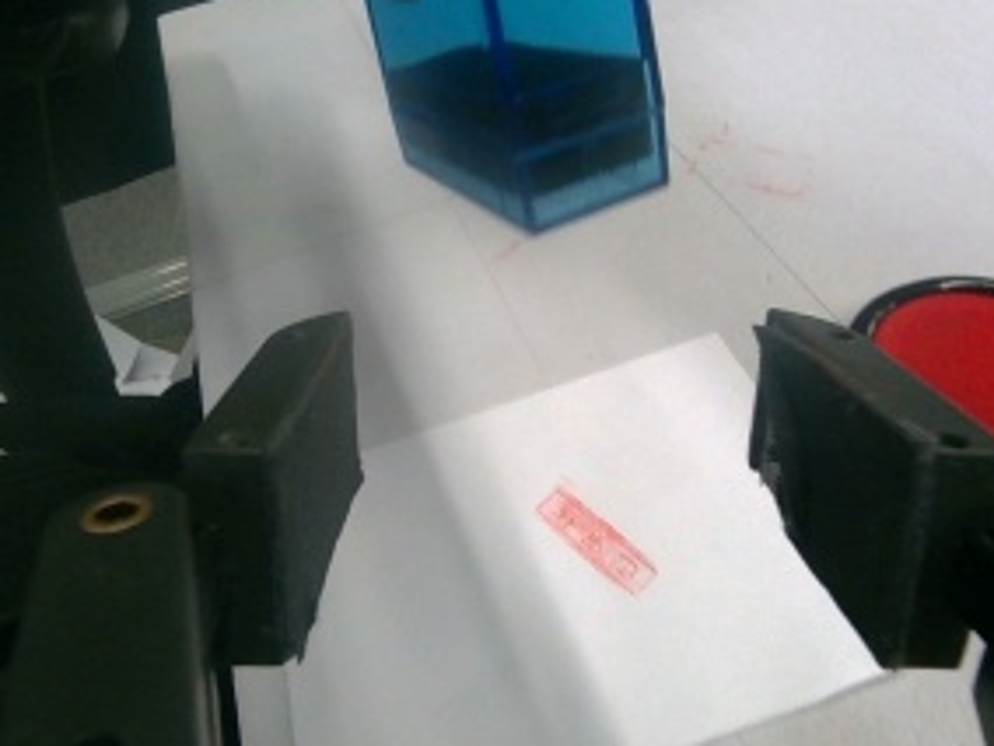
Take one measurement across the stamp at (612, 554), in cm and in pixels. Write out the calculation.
Actual span ≈ 3.4 cm
Endpoints: (551, 499), (647, 586)
Apparent span = √((647 − 551)² + (586 − 499)²) = 130 px
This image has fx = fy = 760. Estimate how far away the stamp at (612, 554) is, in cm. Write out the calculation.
Distance = focal length × actual span ÷ apparent span = 760 × 3.4 ÷ 130 = 19.9 cm
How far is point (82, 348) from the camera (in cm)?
44.6
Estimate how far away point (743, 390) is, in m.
0.226
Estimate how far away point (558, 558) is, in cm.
20.0
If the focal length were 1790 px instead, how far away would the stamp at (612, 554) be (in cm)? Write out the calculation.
Distance = focal length × actual span ÷ apparent span = 1790 × 3.4 ÷ 130 = 46.8 cm
